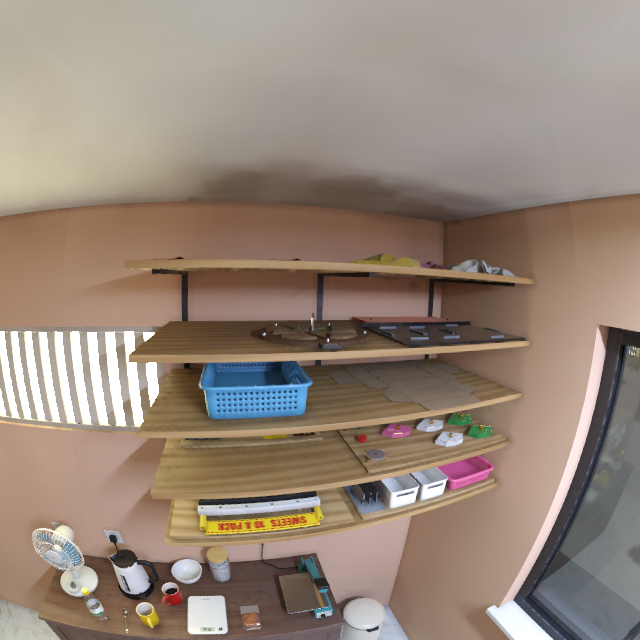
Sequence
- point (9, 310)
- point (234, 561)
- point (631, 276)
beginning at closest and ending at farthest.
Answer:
point (631, 276) < point (9, 310) < point (234, 561)

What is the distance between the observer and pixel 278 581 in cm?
122.1

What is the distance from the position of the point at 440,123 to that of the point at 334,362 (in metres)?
1.004

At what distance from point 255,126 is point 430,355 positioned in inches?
48.32

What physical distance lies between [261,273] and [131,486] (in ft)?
3.569

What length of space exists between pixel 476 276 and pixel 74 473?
1737 millimetres

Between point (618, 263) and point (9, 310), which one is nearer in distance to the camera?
point (618, 263)

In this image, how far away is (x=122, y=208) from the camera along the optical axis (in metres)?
1.016

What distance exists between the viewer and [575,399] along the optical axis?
73.4 centimetres

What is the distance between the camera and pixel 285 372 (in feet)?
3.625

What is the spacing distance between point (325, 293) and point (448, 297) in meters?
0.550

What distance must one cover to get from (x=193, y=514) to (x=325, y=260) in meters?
1.004

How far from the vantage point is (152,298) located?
109.5 cm

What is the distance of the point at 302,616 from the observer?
1.015 meters

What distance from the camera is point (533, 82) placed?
0.920 feet

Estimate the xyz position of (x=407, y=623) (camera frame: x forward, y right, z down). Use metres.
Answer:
(1.419, 0.562, 1.948)

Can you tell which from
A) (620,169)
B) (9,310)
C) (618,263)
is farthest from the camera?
(9,310)

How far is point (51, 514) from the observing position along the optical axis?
3.409ft

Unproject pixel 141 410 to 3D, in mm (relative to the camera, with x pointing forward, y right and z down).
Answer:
(1223, -760, 385)

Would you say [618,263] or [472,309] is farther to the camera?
[472,309]

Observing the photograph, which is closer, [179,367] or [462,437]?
[462,437]

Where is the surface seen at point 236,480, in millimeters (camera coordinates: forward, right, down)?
(777, -220, 423)

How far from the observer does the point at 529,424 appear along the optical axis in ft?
2.956
